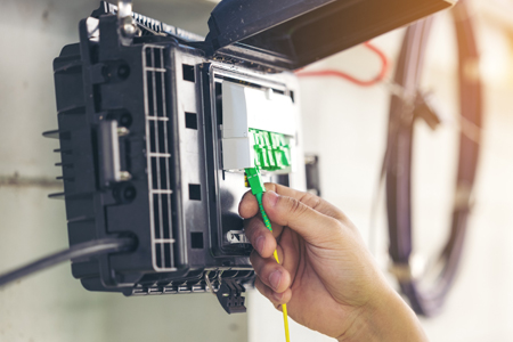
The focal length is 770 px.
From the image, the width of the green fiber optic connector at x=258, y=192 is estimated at 10 mm.
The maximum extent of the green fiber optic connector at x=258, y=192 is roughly 52 mm.
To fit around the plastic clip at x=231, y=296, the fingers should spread 23 mm.
